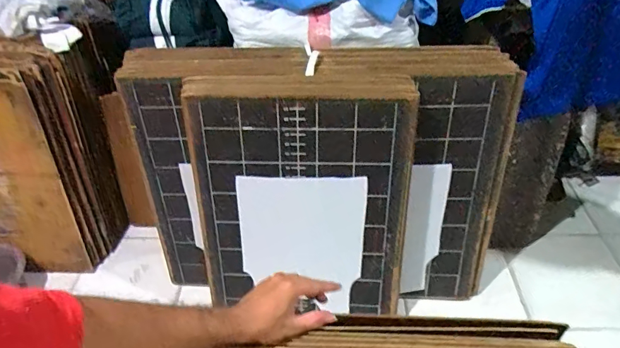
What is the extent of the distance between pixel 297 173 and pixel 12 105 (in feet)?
2.92

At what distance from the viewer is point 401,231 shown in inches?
49.56

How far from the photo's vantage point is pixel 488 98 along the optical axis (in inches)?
46.35

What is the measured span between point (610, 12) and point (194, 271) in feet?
5.08

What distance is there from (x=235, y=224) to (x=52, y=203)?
0.72 metres

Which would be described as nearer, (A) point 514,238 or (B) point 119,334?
(B) point 119,334

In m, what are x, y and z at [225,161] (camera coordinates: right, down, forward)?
(-0.232, -0.034, 1.184)

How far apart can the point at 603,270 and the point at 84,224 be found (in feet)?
6.43

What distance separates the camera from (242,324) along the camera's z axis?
52.2 centimetres

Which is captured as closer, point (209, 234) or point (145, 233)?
point (209, 234)

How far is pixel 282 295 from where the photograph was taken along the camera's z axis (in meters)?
0.55

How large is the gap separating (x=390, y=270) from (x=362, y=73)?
597mm

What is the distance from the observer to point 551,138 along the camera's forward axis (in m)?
1.41

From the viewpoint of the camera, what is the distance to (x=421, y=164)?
1274 mm

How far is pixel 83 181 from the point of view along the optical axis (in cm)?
160.8

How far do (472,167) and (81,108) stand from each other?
126.9 cm

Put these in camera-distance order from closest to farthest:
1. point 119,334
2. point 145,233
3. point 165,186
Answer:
point 119,334
point 165,186
point 145,233

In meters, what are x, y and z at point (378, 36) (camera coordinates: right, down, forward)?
(0.194, -0.392, 1.219)

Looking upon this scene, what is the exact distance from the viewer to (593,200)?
5.982 ft

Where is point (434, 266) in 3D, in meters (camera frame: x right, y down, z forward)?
(0.408, 0.306, 1.413)

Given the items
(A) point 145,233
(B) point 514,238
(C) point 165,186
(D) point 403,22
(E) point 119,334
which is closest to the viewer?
(E) point 119,334

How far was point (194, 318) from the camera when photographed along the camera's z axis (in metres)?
0.49

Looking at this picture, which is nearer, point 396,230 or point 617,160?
point 396,230
